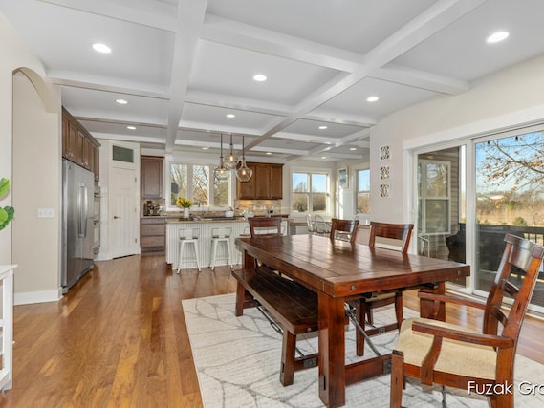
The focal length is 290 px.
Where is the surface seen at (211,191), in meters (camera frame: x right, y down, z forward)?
(-1.69, -0.35, 8.10)

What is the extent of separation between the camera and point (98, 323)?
2837 mm

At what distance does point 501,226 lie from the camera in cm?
338

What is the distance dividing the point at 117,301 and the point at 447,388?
134 inches

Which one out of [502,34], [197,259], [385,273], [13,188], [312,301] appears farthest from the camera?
[197,259]

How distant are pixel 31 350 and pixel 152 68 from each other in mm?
2876

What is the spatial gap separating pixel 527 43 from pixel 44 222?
5474mm

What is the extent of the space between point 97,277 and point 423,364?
4.87m

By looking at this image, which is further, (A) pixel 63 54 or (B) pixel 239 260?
(B) pixel 239 260

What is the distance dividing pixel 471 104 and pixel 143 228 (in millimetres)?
6806

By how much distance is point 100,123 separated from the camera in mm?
5265

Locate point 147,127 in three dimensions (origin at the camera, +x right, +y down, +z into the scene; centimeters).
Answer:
(-234, -144, 545)

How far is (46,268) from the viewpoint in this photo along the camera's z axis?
3528 mm

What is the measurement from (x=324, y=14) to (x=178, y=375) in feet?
9.52

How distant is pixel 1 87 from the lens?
7.38 ft

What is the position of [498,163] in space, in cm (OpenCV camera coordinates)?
(269, -48, 340)

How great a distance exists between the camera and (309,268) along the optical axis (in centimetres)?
174

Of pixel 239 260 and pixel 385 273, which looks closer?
pixel 385 273

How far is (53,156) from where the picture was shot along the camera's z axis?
3.54m

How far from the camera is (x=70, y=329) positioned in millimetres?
2712

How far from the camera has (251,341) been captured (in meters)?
2.47

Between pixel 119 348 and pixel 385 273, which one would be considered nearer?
pixel 385 273

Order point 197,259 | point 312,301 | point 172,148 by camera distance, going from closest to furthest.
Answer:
point 312,301
point 197,259
point 172,148
